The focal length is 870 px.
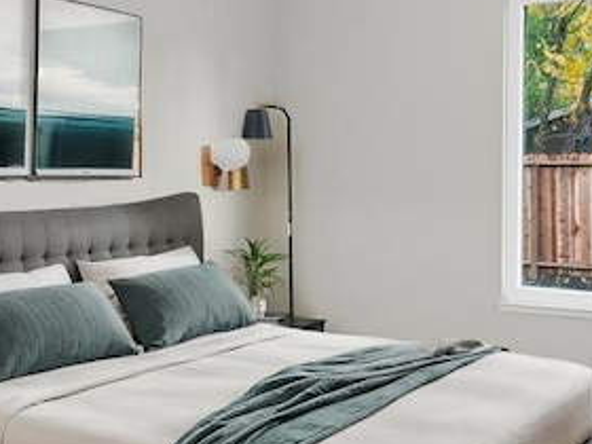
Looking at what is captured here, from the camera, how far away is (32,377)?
10.5ft

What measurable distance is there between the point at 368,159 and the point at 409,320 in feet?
3.27

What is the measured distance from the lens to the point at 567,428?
3.02m

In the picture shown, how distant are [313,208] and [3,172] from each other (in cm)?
213

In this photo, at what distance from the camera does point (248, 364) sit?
3442 mm

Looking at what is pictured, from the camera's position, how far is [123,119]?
446 centimetres

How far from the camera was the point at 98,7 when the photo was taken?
4.29 m

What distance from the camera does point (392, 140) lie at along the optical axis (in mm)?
5156

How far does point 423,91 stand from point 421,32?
0.35m

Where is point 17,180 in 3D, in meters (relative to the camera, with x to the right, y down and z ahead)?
(-1.25, -0.19, 3.97)

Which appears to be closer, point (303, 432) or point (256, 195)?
point (303, 432)

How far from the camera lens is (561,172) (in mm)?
4865

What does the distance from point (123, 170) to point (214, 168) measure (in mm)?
733

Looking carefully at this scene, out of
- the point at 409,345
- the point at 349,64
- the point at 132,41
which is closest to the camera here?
the point at 409,345

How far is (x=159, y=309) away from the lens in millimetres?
3826

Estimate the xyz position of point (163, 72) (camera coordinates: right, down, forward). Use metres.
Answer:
(-0.72, -0.81, 4.73)

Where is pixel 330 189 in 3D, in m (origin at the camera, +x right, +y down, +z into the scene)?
(0.22, -0.21, 5.41)

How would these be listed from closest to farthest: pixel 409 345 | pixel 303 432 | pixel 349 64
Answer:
pixel 303 432
pixel 409 345
pixel 349 64

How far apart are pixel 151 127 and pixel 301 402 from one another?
90.6 inches

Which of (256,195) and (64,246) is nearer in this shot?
(64,246)

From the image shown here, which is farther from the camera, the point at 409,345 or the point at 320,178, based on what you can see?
the point at 320,178

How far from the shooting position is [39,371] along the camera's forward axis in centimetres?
326

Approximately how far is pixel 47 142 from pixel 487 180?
236 centimetres
